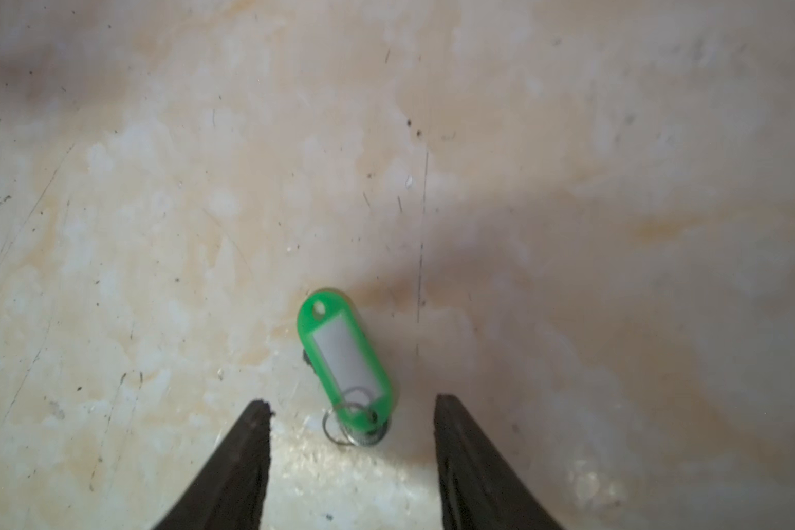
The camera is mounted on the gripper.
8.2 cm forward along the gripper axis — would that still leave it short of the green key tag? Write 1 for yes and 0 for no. 0
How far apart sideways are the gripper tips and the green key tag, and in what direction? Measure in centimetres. My estimate is 0.2 cm left.
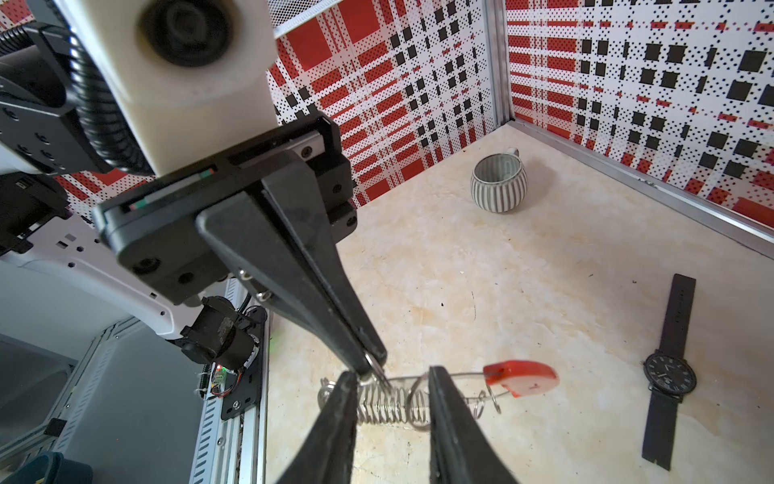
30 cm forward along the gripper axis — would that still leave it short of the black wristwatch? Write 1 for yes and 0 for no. 0
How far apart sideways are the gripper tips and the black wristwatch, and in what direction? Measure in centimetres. My estimate is 30.2 cm right.
